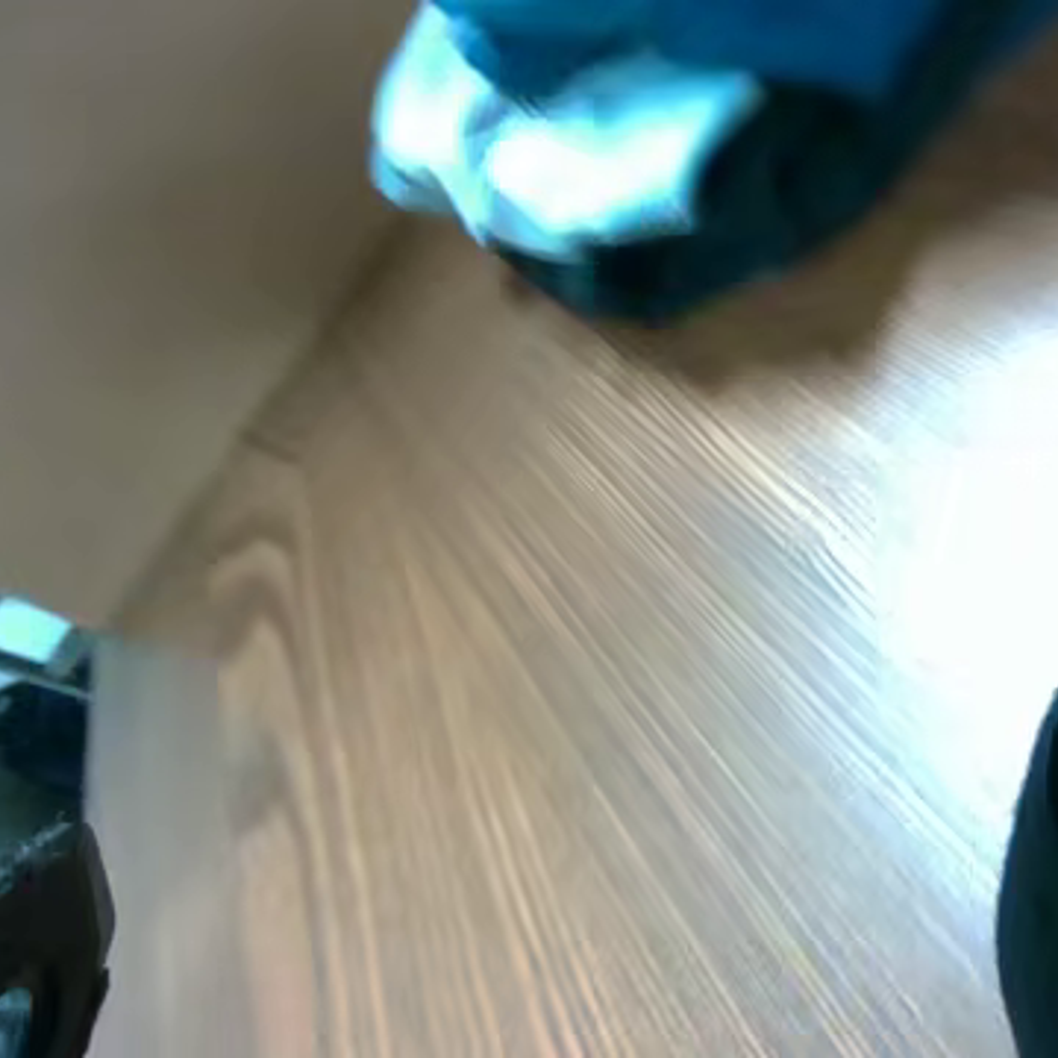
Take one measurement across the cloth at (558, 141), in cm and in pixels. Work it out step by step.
True size ≈ 6.3 cm
Endpoints: (534, 257), (573, 76)
Size in the image = √((573 − 534)² + (257 − 76)²) = 185 px
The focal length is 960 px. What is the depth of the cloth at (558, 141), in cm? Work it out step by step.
Depth = focal length × true size / size in the image = 960 × 6.3 / 185 = 32.7 cm
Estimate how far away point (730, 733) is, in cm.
26.3
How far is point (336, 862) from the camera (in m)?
0.37
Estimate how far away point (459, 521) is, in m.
0.41
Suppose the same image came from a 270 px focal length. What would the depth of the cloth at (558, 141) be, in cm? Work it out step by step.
Depth = focal length × true size / size in the image = 270 × 6.3 / 185 = 9.2 cm
